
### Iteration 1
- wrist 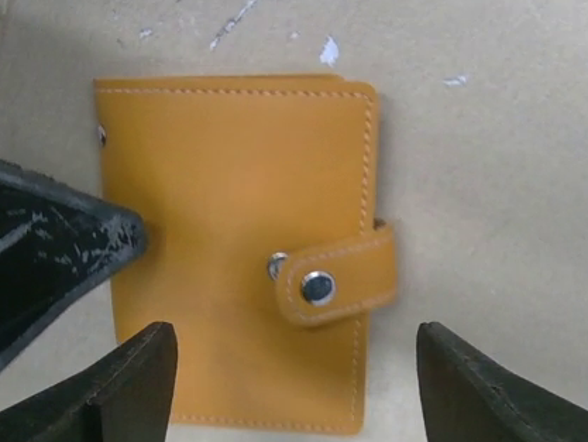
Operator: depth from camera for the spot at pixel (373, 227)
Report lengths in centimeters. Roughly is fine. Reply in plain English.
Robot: 17 cm.
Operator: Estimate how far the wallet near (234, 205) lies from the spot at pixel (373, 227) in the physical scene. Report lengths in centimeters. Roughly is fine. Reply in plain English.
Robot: 4 cm
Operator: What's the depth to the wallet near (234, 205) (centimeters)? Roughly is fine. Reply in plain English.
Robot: The wallet near (234, 205) sits about 17 cm away.
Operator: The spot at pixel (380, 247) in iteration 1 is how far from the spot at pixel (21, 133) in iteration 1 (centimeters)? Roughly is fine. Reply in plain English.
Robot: About 11 cm apart.

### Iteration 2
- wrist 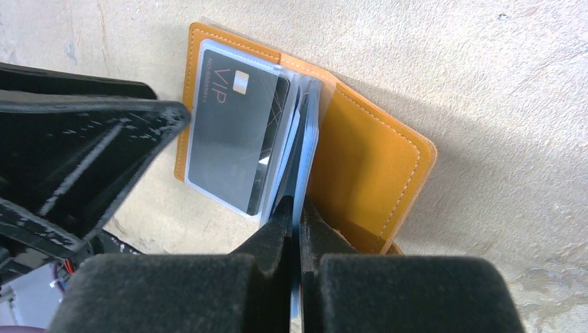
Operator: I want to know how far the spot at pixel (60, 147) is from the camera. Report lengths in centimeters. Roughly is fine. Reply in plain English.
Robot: Estimated at 12 cm.
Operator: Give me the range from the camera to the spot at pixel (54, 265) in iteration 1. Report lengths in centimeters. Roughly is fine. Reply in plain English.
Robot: Somewhere near 15 cm.
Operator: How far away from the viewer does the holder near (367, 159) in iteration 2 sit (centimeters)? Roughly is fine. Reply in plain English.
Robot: 11 cm or so.
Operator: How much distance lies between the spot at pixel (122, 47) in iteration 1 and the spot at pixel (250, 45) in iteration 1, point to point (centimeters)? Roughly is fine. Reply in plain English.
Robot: Looks like 4 cm.
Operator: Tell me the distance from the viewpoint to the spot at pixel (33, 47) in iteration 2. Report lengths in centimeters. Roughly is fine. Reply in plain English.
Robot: 27 cm from the camera.
